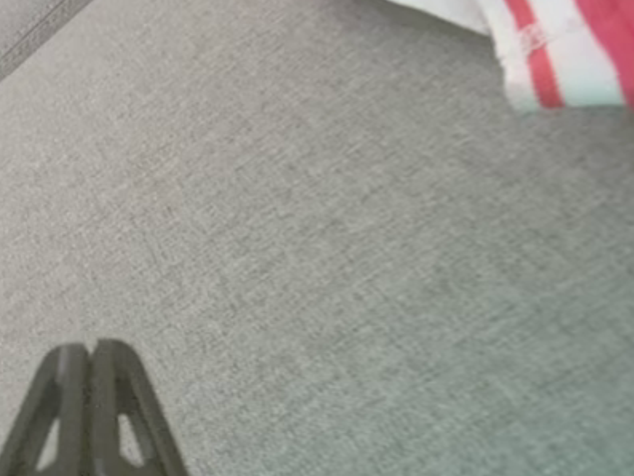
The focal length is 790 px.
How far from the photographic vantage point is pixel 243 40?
0.252 metres

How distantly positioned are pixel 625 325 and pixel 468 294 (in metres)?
0.026

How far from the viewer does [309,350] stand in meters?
0.165

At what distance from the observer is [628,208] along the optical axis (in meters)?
0.159

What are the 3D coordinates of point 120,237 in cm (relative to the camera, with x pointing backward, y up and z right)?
(-21.5, 0.1, -5.3)

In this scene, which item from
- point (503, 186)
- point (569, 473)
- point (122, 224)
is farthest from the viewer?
point (122, 224)

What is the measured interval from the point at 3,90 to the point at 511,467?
29.1 centimetres

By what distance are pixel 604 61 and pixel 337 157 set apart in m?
0.063

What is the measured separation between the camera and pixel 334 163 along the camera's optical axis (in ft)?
0.644

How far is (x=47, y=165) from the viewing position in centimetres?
26.5

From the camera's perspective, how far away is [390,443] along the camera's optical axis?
0.483ft

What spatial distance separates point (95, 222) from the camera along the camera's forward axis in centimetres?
22.6

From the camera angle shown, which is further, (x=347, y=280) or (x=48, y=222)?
(x=48, y=222)

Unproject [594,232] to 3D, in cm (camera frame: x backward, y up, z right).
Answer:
(-15.9, 0.0, 4.7)

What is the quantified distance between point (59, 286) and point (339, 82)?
9.2 centimetres

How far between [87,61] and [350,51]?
13.2 cm

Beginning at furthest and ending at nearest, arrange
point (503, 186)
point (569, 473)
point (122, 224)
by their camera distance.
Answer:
point (122, 224)
point (503, 186)
point (569, 473)

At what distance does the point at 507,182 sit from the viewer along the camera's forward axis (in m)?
0.173

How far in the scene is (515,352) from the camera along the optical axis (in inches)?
5.90

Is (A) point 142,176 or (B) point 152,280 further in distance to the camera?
(A) point 142,176

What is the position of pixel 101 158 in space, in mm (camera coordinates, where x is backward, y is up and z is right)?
(-247, 26, -67)
